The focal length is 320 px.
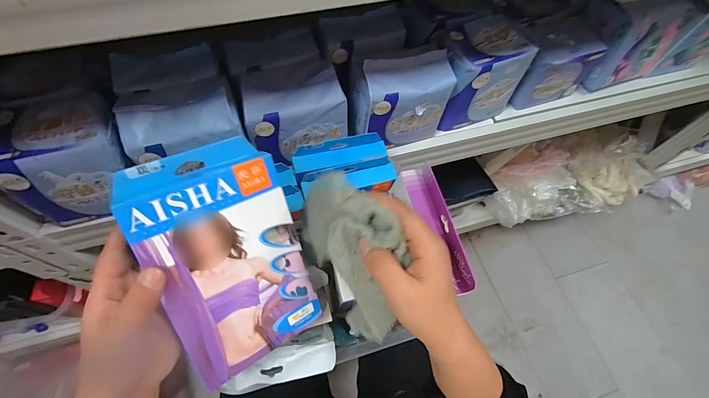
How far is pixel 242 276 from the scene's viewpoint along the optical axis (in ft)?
0.938

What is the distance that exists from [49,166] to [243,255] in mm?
237

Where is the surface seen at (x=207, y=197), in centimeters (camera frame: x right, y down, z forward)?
(-11.7, -0.1, 25.9)

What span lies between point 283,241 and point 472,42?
362mm

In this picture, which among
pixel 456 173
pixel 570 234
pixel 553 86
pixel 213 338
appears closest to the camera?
pixel 213 338

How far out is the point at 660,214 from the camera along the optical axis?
1.106 meters

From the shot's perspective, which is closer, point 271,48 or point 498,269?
point 271,48

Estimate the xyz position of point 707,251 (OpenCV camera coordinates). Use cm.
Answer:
(113.7, 16.9, 104.3)

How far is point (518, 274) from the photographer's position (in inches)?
40.51

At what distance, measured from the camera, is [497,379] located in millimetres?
274

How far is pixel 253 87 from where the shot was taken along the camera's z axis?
0.383 meters

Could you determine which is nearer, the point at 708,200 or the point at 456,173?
the point at 456,173

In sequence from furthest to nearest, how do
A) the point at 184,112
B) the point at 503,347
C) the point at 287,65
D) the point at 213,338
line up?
1. the point at 503,347
2. the point at 287,65
3. the point at 184,112
4. the point at 213,338

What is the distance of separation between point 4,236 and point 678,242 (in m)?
1.667

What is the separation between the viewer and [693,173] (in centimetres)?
109.3

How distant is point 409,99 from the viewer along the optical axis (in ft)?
1.334

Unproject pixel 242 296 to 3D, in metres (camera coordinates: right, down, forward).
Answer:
(-0.100, 0.087, 0.289)

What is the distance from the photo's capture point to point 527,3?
51.5cm

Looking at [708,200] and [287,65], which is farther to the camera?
[708,200]

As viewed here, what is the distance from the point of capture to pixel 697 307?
1000mm

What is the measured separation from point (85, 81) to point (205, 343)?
33.9 centimetres

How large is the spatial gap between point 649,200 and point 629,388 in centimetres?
61.8

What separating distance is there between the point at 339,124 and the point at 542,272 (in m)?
0.917
